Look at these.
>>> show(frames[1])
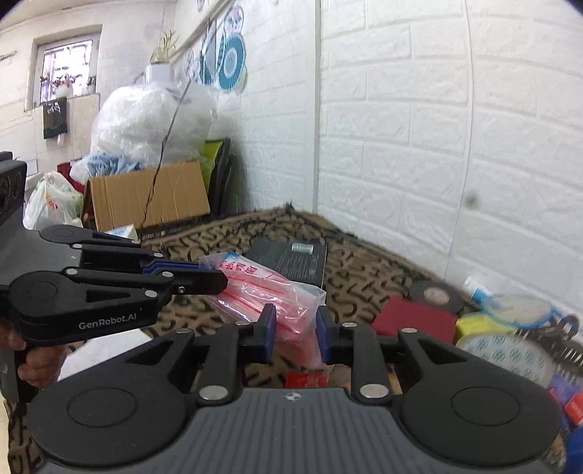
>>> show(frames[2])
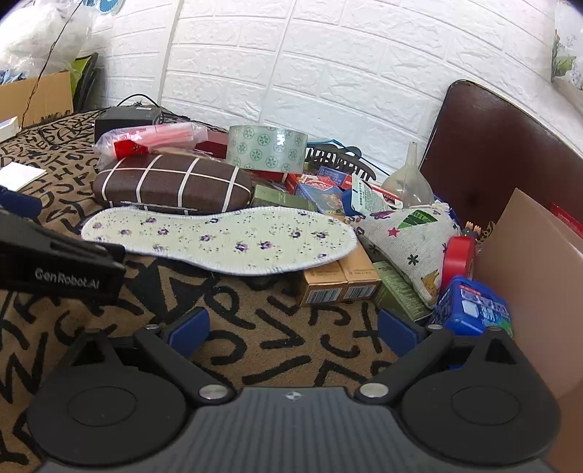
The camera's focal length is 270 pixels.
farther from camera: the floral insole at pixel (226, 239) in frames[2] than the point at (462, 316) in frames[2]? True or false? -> True
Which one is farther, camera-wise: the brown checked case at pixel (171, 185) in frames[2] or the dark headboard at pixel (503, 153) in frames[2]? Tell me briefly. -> The dark headboard lies farther out.
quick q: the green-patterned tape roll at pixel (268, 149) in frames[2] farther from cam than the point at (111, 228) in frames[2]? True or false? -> True
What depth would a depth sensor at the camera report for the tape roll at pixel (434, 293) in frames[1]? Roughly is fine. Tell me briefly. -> The tape roll at pixel (434, 293) in frames[1] sits about 11 inches away.
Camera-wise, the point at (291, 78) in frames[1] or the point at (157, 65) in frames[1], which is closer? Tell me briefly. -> The point at (291, 78) in frames[1], by the look of it.
